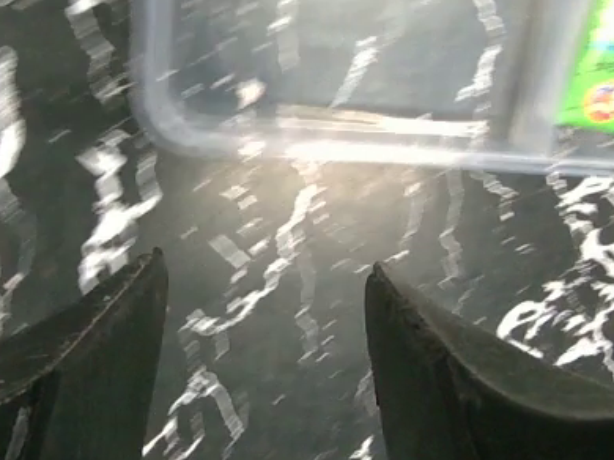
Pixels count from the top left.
Along the viewing direction, how far away is the spot at pixel (444,407)? 3.4 inches
Along the viewing direction, how far away is the spot at pixel (292,85)? 9.1 inches
Along the viewing direction, how far away is the spot at pixel (550,25)? 9.3 inches
Along the viewing direction, how far away is the spot at pixel (386,334)? 4.9 inches
Along the viewing direction, how far away is the spot at pixel (452,152)? 9.9 inches
Along the viewing direction, how far away is the spot at pixel (140,359)? 4.9 inches
How far does the camera sit from the spot at pixel (7,418)? 2.5 inches
Between the spot at pixel (292,85) and the spot at pixel (140,359), how far is it? 5.4 inches
